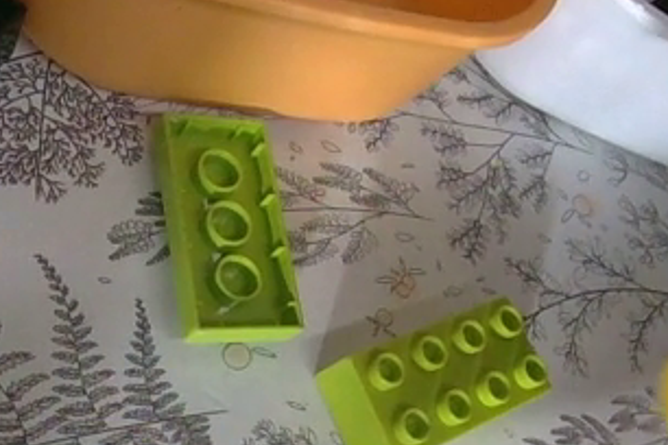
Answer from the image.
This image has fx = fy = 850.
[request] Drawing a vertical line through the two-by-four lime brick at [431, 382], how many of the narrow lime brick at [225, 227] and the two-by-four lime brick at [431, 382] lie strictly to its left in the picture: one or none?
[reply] One
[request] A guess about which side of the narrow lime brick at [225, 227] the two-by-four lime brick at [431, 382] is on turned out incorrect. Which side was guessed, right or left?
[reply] Left
